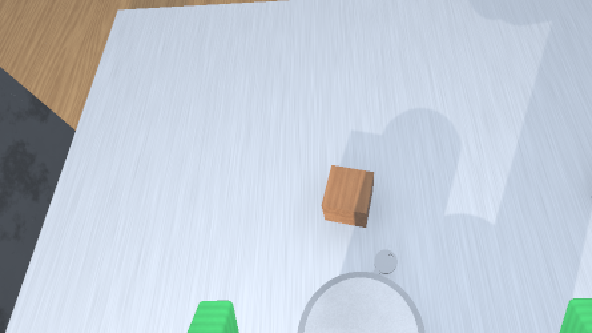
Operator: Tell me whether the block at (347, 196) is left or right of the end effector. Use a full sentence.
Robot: To grasp the block at (347, 196), the jaws have to slide left.
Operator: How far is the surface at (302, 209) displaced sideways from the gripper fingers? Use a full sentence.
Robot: The left/right displacement of the surface at (302, 209) relative to the tool tip is 5.7 cm left.
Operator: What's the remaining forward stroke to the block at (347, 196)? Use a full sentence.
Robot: The approach-axis offset between the TCP and the block at (347, 196) is 20.1 cm.
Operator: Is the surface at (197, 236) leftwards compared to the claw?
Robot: Yes
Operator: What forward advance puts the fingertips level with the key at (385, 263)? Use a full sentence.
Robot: The fingertips would draw level with the key at (385, 263) after a forward move of 18.1 cm.
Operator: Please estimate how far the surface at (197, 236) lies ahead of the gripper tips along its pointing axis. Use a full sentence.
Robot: Depth-wise, along the approach, the surface at (197, 236) lies in front of the fingers by 20.4 cm.
